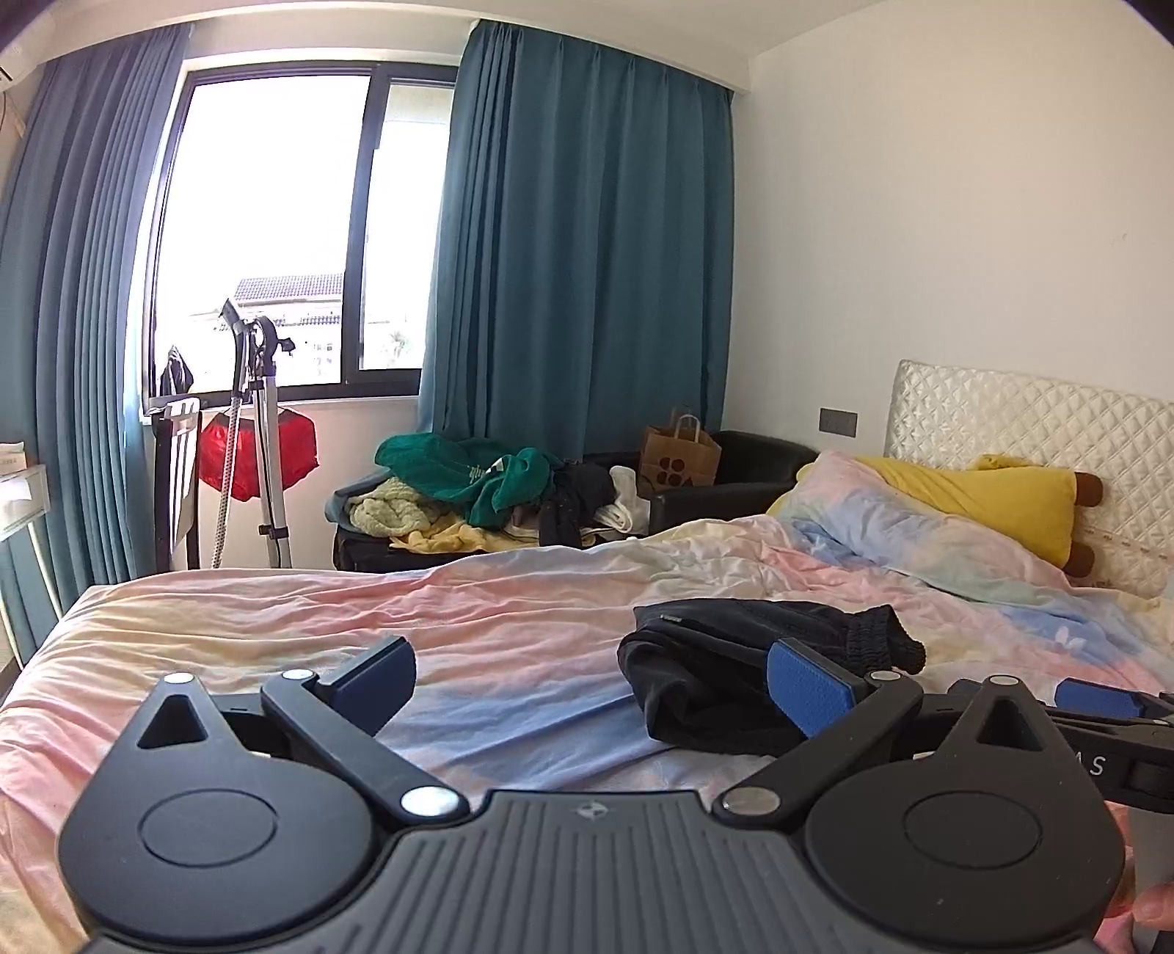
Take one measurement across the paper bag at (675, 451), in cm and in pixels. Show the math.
Real size ≈ 30.7 cm
Opposite edges: (641, 455), (720, 448)
Size in the image = √((720 - 641)² + (455 - 448)²) = 79 px
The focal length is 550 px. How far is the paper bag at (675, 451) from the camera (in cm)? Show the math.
Depth = focal length · real size / size in the image = 550 · 30.7 / 79 = 213.7 cm
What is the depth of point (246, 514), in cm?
164.8
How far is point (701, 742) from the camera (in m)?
0.490
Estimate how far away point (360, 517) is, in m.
1.634
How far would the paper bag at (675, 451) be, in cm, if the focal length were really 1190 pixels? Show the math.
Depth = focal length · real size / size in the image = 1190 · 30.7 / 79 = 462.4 cm
